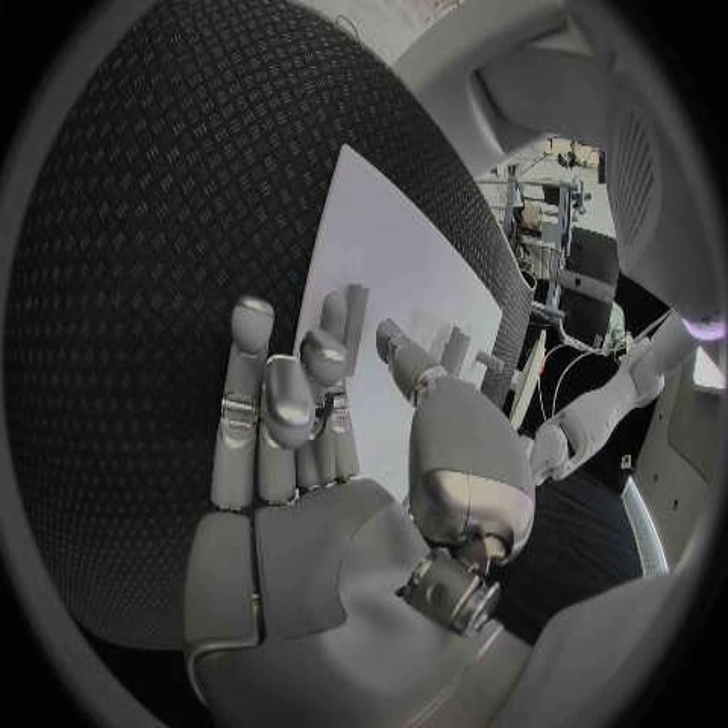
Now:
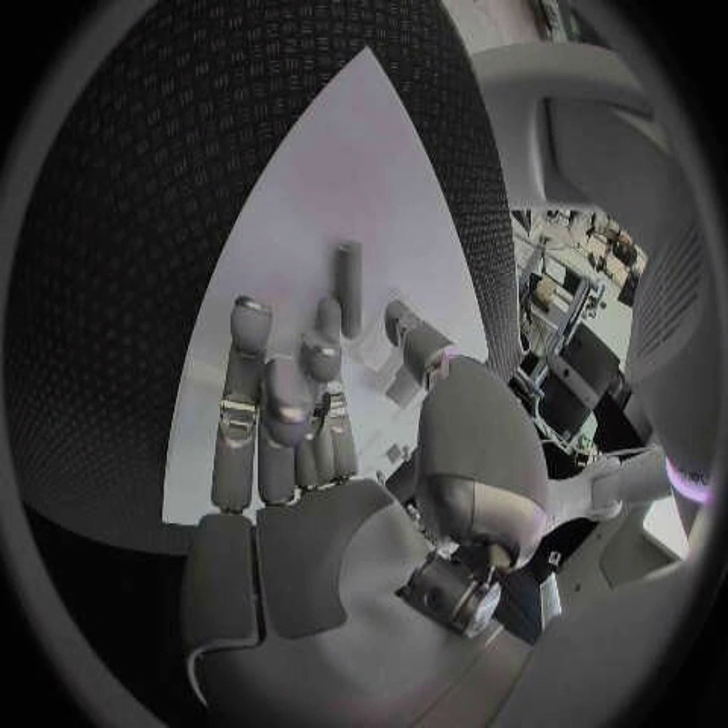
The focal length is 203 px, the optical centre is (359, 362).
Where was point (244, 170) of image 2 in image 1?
[288, 286]
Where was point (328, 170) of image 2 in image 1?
[347, 255]
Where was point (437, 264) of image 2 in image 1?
[440, 273]
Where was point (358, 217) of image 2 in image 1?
[377, 277]
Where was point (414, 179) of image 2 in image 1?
[406, 222]
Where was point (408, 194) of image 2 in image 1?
[405, 236]
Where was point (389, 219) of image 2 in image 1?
[398, 264]
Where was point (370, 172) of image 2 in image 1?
[375, 238]
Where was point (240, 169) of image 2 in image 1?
[284, 286]
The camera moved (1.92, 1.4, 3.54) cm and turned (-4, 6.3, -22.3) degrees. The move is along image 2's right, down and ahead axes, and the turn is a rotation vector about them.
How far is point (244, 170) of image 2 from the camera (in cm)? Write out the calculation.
Match in image 1: (288, 286)
Lens distortion: too large to triangulate
Depth by eye ≈ 7.3 cm
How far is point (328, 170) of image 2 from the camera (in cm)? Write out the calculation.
Match in image 1: (347, 255)
Lens distortion: too large to triangulate
Depth by eye ≈ 8.8 cm
